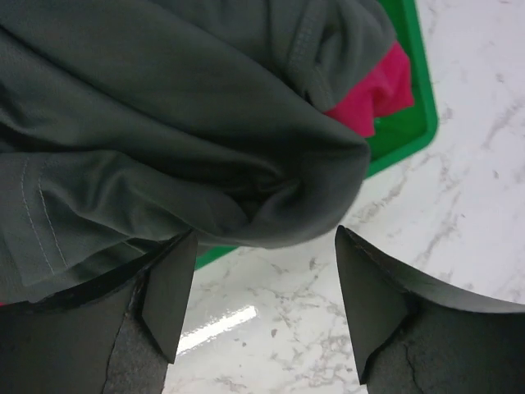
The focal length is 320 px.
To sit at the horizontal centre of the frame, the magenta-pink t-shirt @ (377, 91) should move left.
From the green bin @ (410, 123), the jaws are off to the left as seen in the photo.
